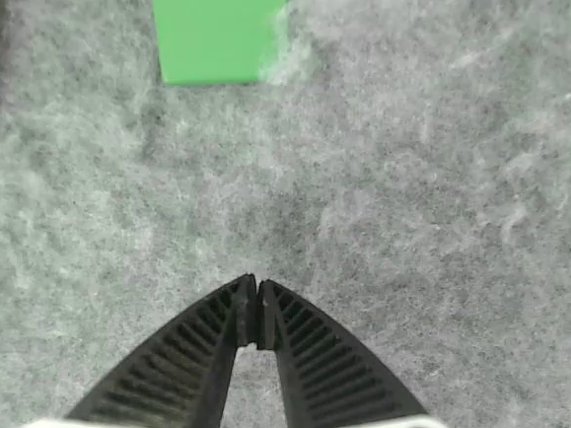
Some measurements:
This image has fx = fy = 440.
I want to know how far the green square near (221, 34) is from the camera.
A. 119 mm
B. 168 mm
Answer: A.
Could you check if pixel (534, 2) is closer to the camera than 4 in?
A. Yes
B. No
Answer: B.
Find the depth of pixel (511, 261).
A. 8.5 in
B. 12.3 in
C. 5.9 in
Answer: C.
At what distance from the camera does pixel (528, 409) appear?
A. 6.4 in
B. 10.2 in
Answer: A.
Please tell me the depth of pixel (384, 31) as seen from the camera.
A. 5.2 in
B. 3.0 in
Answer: A.
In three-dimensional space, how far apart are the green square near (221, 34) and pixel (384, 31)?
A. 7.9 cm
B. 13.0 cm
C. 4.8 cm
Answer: C.
